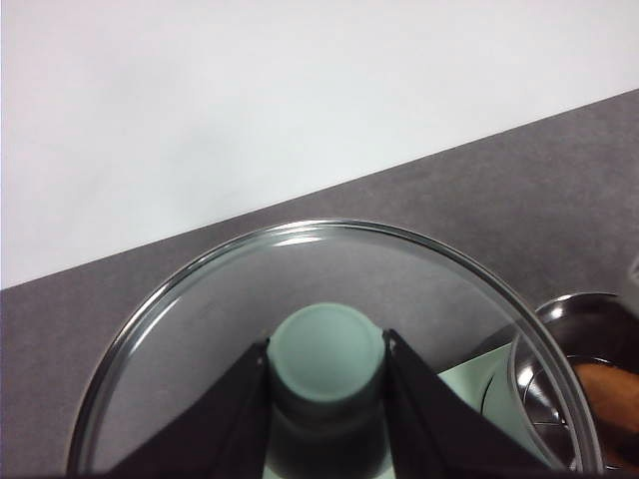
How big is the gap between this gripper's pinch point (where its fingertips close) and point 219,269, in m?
0.07

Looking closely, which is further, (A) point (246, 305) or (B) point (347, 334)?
(A) point (246, 305)

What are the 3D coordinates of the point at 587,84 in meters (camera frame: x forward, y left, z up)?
(0.721, -0.412, 0.246)

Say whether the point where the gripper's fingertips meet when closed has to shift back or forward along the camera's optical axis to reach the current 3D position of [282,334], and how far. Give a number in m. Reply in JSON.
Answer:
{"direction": "back", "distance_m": 0.018}

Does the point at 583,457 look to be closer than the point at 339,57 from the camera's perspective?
Yes

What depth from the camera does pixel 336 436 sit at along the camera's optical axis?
0.11m

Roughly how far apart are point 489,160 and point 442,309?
0.31 m

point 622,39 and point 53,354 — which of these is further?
point 622,39

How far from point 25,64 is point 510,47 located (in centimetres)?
55.8

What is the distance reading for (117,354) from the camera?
0.16 m

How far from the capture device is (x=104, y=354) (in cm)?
16.2

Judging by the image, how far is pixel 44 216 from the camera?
499 mm

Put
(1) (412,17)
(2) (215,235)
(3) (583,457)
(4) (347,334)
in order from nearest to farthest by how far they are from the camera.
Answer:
(4) (347,334) → (3) (583,457) → (1) (412,17) → (2) (215,235)

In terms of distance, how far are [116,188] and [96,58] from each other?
0.15 metres

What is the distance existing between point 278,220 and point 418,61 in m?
0.27

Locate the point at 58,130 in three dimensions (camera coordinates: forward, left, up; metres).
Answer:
(0.443, 0.261, 0.107)

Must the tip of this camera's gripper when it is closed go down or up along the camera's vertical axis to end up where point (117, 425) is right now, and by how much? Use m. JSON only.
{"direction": "down", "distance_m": 0.033}

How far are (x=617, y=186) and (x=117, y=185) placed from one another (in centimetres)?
64.3

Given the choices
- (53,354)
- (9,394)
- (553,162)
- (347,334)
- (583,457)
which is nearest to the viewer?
(347,334)

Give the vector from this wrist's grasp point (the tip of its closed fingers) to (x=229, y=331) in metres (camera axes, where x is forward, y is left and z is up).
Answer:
(0.054, 0.039, -0.006)

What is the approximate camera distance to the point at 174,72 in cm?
45.0

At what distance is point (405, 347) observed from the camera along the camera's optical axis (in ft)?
0.35

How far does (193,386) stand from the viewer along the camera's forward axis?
168mm

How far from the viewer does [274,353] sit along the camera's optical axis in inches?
4.07

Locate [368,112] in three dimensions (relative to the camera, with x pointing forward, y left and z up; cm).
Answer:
(58.2, -5.4, 16.4)

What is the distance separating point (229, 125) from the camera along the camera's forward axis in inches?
20.20

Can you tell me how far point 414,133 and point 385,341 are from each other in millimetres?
571
